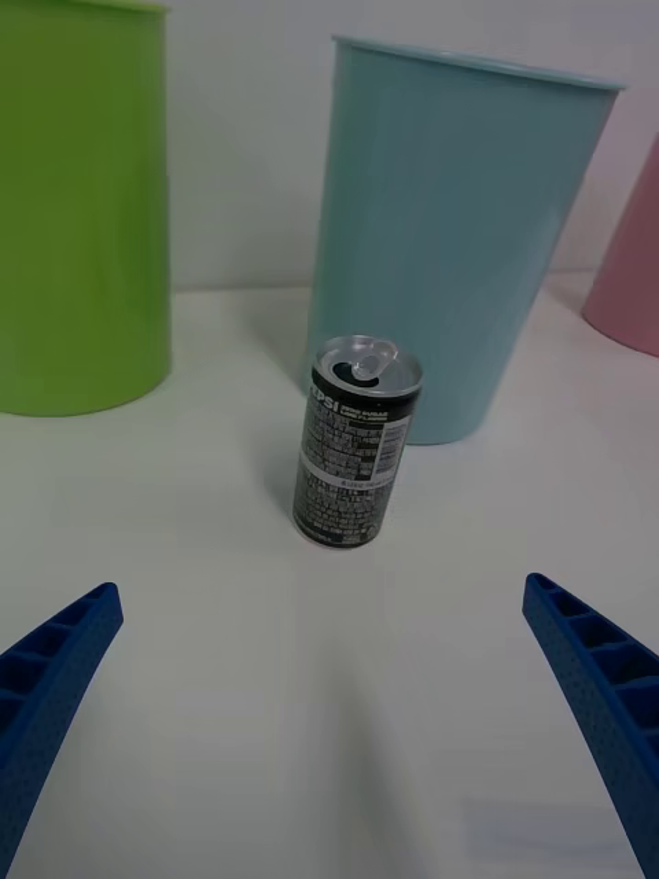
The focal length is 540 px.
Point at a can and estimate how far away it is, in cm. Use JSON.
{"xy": [354, 442], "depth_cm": 24.8}
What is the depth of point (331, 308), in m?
0.354
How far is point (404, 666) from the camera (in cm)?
24.1
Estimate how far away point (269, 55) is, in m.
0.438
